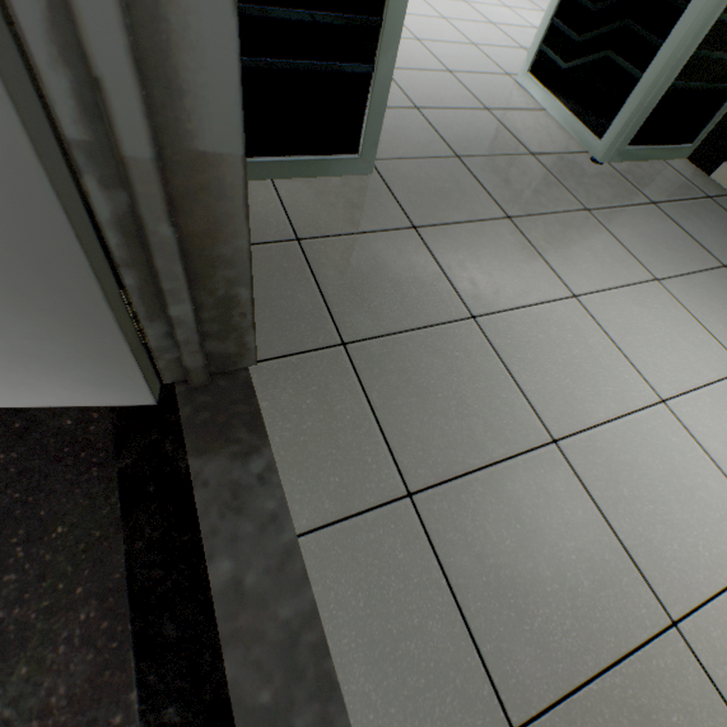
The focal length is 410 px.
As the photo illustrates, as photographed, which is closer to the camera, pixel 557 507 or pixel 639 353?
pixel 557 507

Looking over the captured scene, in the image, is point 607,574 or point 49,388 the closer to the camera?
point 49,388

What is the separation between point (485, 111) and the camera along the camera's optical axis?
2.50m

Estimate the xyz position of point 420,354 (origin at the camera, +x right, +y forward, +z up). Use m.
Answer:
(0.19, 1.32, 0.03)

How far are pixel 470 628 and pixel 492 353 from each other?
2.66ft

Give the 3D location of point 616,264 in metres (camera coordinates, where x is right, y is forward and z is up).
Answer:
(1.14, 1.82, 0.45)

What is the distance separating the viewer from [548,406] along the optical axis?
1.30 m

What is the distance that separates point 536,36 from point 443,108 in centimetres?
93

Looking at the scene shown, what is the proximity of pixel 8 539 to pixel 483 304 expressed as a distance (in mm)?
1472

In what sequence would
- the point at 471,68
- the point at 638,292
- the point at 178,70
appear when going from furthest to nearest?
the point at 471,68 → the point at 638,292 → the point at 178,70

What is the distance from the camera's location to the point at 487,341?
1.41 m

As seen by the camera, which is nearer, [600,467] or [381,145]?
[600,467]

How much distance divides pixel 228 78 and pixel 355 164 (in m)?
1.31

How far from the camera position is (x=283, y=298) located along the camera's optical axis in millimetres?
1352

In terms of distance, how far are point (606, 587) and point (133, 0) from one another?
1.42m

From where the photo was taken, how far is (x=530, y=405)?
1.29m

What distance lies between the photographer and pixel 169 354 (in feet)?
3.33

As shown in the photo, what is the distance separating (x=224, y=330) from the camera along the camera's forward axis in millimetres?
1017

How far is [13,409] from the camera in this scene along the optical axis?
100 centimetres

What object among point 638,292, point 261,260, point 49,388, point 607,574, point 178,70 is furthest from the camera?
point 638,292

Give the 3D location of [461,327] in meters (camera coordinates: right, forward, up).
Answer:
(0.34, 1.42, 0.12)

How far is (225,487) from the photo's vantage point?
98 cm

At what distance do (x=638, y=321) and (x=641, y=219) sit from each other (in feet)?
2.67
